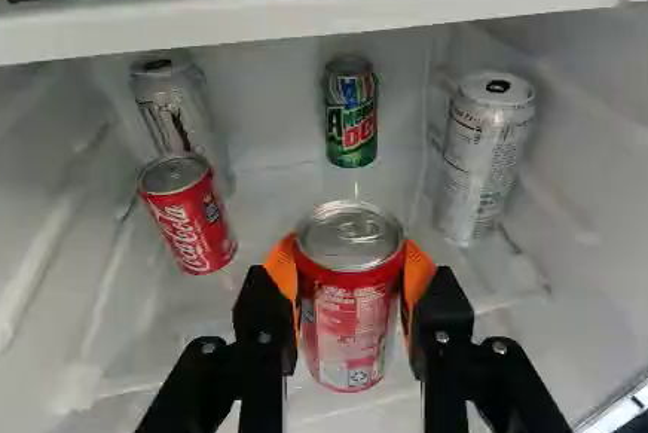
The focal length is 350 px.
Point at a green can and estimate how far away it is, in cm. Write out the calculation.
Location: (351, 112)
Endpoints: (350, 55), (350, 167)
Size in the image = 167 - 55 = 112 px
Actual size ~ 13.5 cm
Distance = focal length * actual size / size in the image = 350 * 13.5 / 112 = 42.2 cm
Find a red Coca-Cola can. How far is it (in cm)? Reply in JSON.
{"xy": [189, 216], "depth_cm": 29.2}
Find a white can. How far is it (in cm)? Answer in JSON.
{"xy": [483, 159], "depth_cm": 29.2}
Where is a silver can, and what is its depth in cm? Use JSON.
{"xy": [170, 106], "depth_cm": 32.8}
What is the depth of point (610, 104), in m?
0.22
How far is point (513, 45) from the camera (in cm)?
29.6
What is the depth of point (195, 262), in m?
0.32
